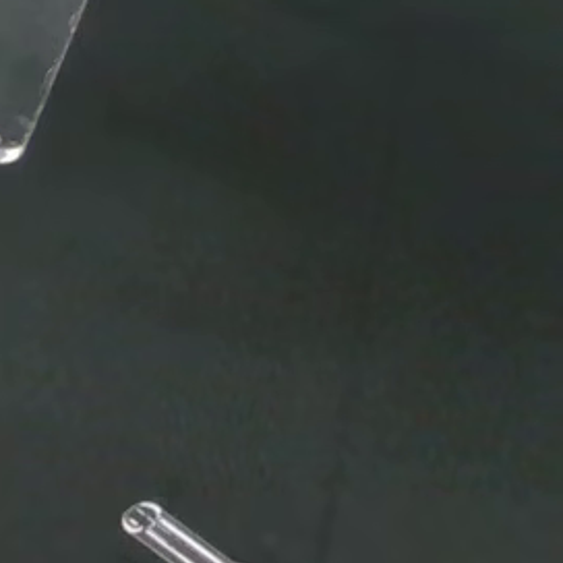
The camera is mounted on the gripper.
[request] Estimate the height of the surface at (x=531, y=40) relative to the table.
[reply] It's 0.0 cm up.
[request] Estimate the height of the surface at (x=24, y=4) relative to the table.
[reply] It's 17.9 cm up.
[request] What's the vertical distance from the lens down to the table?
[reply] It's 36.1 cm up.
